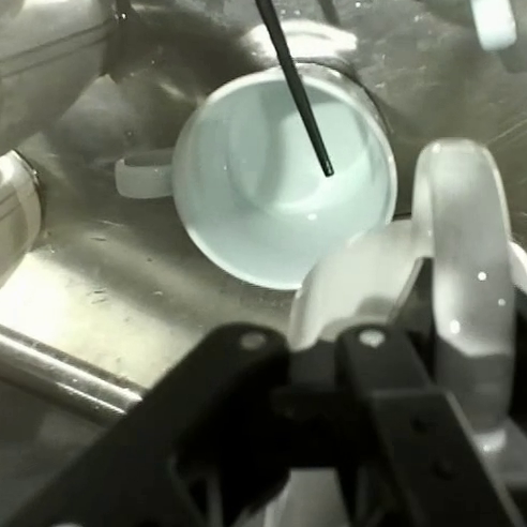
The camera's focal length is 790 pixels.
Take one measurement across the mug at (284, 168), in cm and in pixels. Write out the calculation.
Actual size ≈ 9.0 cm
Endpoints: (191, 238), (372, 103)
Size in the image = √((372 - 191)² + (238 - 103)²) = 226 px
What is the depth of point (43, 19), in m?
0.244
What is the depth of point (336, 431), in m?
0.117
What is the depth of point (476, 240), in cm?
14.9
